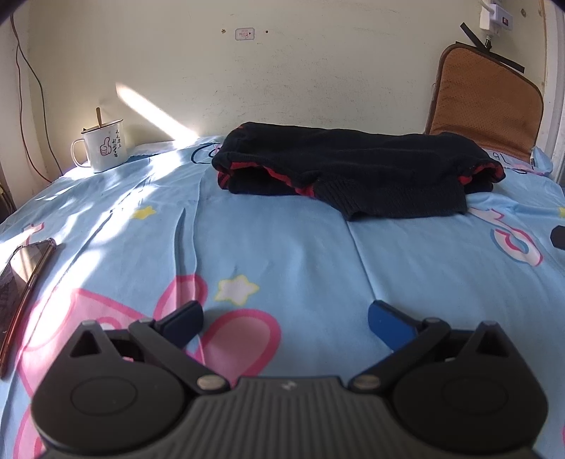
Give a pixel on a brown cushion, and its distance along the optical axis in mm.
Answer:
(484,102), 382 mm

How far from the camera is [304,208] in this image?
246 millimetres

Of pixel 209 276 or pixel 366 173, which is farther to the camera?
pixel 366 173

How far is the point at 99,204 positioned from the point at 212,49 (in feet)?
1.068

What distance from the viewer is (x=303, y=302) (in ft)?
0.518

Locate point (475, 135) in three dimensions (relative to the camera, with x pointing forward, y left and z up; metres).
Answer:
(0.428, -0.404, 0.233)

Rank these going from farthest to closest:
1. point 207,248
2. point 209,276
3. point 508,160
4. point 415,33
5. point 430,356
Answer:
1. point 508,160
2. point 415,33
3. point 207,248
4. point 209,276
5. point 430,356

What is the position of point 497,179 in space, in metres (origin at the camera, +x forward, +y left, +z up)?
(0.256, -0.272, 0.082)

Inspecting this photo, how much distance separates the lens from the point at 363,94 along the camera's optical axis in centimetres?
41.8

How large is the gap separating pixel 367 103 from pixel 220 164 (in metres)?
0.341

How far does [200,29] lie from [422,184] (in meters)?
0.443

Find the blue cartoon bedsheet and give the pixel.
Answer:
(283, 247)

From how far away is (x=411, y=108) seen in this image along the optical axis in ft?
1.401

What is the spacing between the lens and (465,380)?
0.052m

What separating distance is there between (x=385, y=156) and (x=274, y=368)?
0.253 metres

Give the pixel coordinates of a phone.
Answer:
(21, 279)

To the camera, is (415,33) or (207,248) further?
(415,33)

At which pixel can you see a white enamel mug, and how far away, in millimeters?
[102, 145], 368 millimeters

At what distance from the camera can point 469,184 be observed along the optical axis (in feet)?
0.861

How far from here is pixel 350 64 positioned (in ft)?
1.258

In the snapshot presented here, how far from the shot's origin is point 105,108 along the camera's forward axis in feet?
1.326
